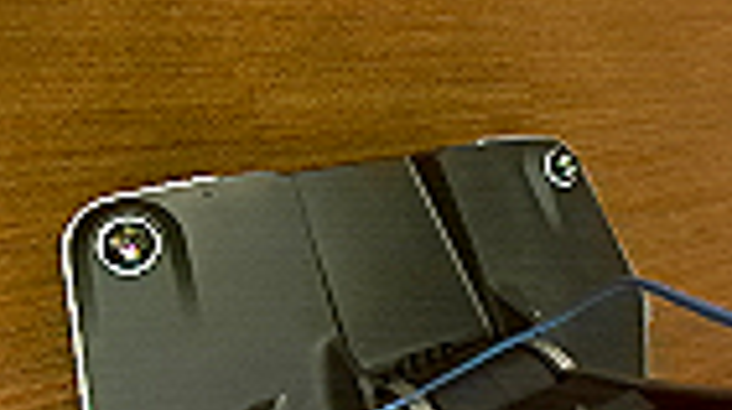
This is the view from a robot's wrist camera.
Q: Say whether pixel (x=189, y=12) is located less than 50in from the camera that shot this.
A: yes
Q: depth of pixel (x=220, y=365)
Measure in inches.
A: 16.7in
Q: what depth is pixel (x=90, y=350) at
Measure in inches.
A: 15.5in
